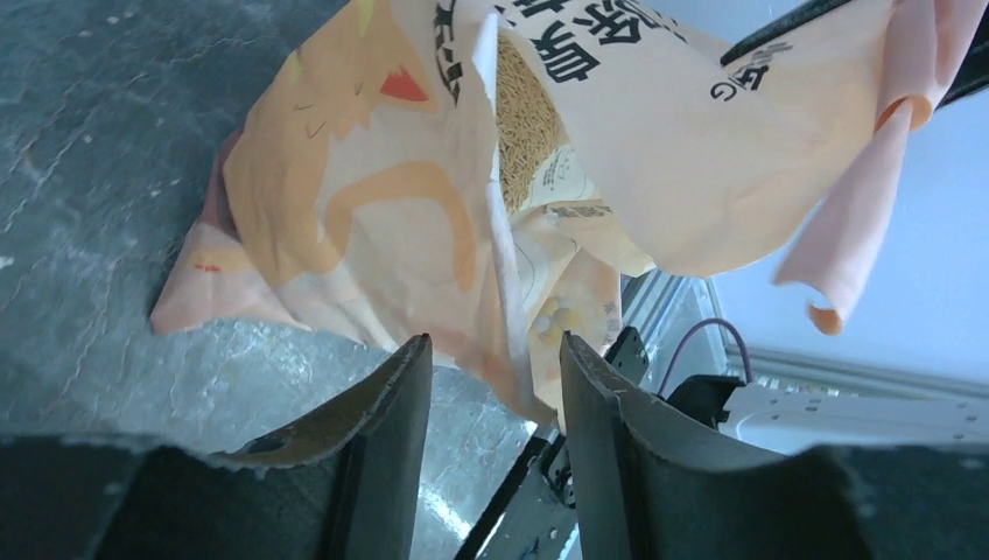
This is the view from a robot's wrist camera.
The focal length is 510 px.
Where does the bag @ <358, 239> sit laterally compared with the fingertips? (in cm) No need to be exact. The TCP must translate sideways to align with the bag @ <358, 239>, by 5 cm to the left.
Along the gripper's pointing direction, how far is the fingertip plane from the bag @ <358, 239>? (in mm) The remaining forward travel before the fingers are even with the bag @ <358, 239> is 58 mm.
